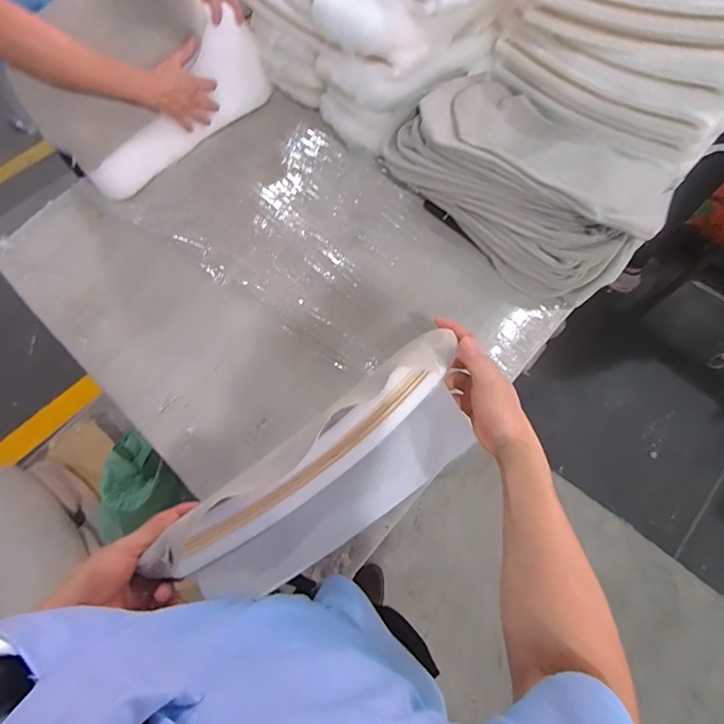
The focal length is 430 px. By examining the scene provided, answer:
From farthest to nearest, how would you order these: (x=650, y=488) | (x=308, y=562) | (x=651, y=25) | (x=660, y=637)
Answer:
1. (x=650, y=488)
2. (x=660, y=637)
3. (x=651, y=25)
4. (x=308, y=562)

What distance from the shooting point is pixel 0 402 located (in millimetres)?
1651

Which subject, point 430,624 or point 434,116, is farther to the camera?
point 430,624

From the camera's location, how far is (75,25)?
2.550ft

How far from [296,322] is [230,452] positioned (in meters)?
0.262

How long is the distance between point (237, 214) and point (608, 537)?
141.3cm

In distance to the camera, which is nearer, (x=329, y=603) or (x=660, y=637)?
(x=329, y=603)

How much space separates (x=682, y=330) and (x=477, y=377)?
159.2cm

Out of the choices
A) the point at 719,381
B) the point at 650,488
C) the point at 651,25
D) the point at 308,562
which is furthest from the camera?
the point at 719,381

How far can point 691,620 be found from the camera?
48.61 inches

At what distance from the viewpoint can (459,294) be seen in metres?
0.830

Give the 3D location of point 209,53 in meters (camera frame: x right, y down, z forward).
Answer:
(-0.336, -0.677, 0.943)

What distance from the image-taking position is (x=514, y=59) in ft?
3.000

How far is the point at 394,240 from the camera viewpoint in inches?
34.77

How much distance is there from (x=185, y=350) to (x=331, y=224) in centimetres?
38.7

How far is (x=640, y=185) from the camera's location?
764 mm

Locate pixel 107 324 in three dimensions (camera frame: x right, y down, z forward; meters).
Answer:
(-0.487, -0.071, 0.826)

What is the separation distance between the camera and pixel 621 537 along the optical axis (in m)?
1.353

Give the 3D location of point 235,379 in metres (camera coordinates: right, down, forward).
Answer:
(-0.228, 0.032, 0.781)

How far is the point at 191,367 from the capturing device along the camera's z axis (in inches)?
31.09

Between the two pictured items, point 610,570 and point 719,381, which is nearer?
point 610,570

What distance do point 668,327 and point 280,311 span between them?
1.559 metres

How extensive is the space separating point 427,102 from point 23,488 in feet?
4.890
